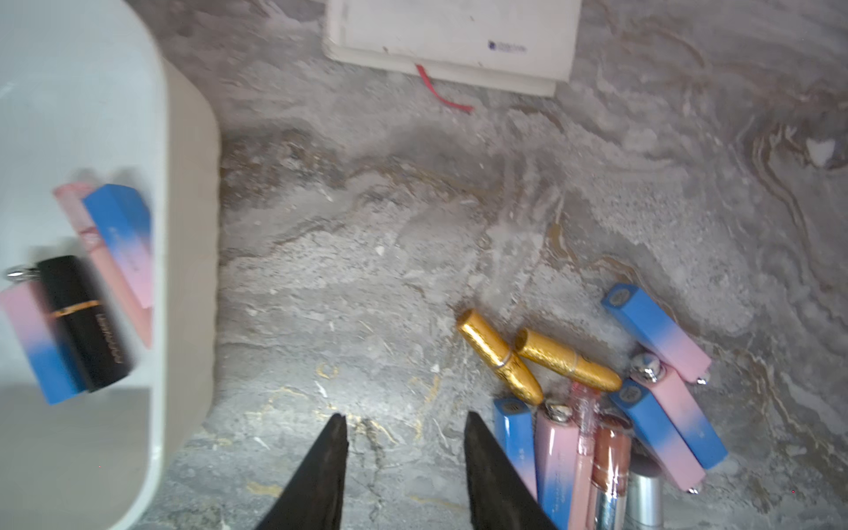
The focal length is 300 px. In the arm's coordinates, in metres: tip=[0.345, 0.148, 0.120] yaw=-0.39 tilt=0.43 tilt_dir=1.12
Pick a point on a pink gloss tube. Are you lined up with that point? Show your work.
Pink gloss tube: at (69, 194)
Spot straight below the gripper: (404, 334)
Gap right in the image ≈ -0.198 m
Gap up in the image ≈ 0.084 m
Image right, in the arm's axes = (cos(yaw), sin(yaw)) = (cos(-0.39), sin(-0.39)) = (0.925, -0.380)
Image up, in the arm's axes = (-sin(yaw), cos(yaw)) = (0.380, 0.925)
Move = gap right × image right + gap up × image up = -0.198 × (0.925, -0.380) + 0.084 × (0.380, 0.925) = (-0.151, 0.153) m
New position = tip + move = (0.345, 0.148) + (-0.151, 0.153) = (0.194, 0.301) m
Distance to move = √((-0.151)² + 0.153²) = 0.215 m
Lined up (within 0.02 m)? 0.215 ≥ 0.02, so no
